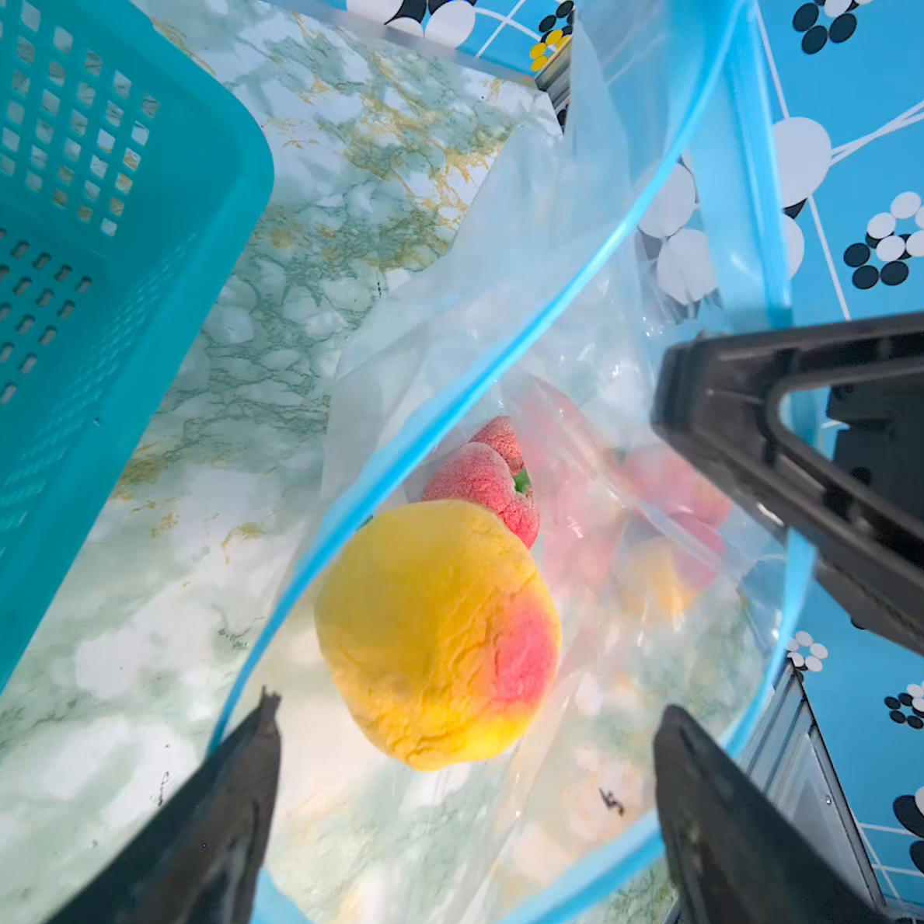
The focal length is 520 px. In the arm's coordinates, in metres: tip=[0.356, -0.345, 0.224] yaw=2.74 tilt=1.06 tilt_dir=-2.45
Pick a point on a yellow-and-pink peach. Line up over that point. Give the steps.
Yellow-and-pink peach: at (436, 632)
Where the gripper would land: (174, 705)
Error right in the picture ≈ 0.018 m
Error up in the picture ≈ 0.019 m
Picture right, in the arm's axes = (cos(yaw), sin(yaw)) = (cos(2.74), sin(2.74)) = (-0.920, 0.391)
Picture up, in the arm's axes = (-sin(yaw), cos(yaw)) = (-0.391, -0.920)
Move = error right × picture right + error up × picture up = 0.018 × (-0.920, 0.391) + 0.019 × (-0.391, -0.920) = (-0.024, -0.010) m
Goal = tip + move = (0.356, -0.345) + (-0.024, -0.010) = (0.332, -0.355) m
Length of the move = √((-0.024)² + (-0.010)²) = 0.026 m
Lined up before moving (within 0.02 m)? 0.026 ≥ 0.02, so no
